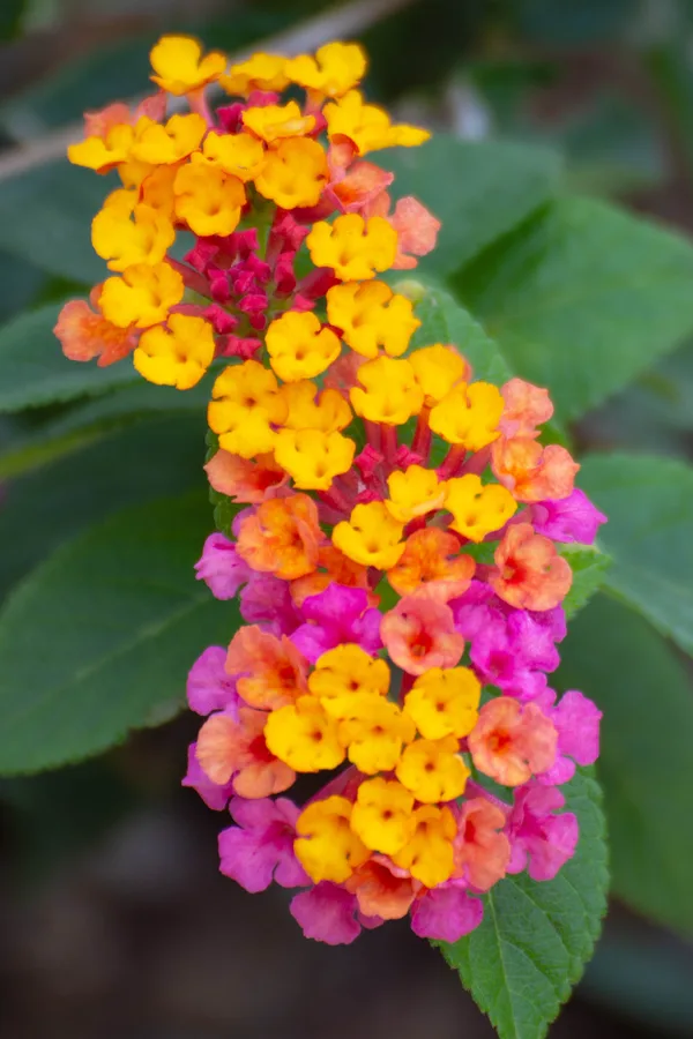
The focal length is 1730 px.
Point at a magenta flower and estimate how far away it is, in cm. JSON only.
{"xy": [261, 845], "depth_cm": 15.4}
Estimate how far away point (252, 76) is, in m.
0.18
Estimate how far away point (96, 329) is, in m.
0.17
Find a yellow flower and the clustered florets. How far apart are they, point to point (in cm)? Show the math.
Yellow flower: at (369, 125), depth ≈ 16.9 cm
Clustered florets: at (341, 501), depth ≈ 16.0 cm
Offset across the image ≈ 3.7 cm
Depth offset = 16.9 − 16.0 = 0.9 cm
Straight-line distance = √(offset across the image² + depth offset²) = √(3.7² + 0.9²) = 3.8 cm
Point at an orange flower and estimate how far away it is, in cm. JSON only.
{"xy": [241, 755], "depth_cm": 15.1}
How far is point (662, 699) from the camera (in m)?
0.24
